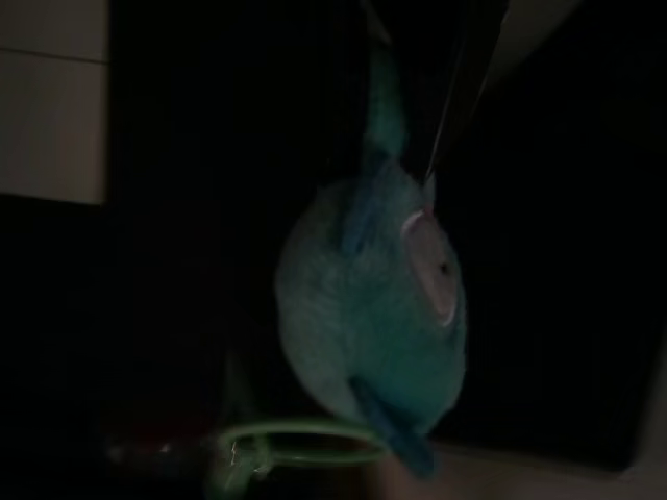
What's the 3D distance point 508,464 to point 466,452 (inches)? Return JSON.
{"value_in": 3.5}

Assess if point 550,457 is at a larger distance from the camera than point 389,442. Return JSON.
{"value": true}

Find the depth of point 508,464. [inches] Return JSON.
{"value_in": 32.2}

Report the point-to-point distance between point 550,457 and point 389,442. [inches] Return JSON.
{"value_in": 36.3}

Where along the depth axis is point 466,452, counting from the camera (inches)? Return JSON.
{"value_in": 32.2}

